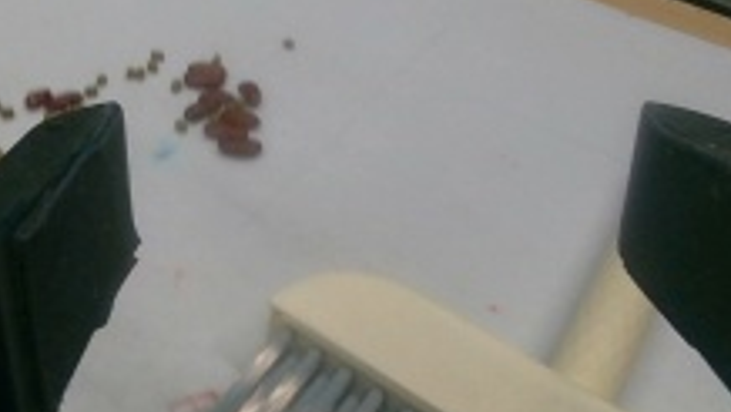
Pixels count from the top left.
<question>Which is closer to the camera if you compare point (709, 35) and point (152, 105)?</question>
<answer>point (152, 105)</answer>
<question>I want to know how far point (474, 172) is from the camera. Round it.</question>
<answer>30 cm</answer>
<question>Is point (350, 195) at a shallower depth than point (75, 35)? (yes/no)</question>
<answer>yes</answer>
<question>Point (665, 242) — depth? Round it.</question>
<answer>9 cm</answer>
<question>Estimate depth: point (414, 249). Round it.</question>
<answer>26 cm</answer>
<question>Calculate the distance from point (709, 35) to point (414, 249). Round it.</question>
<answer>32 cm</answer>
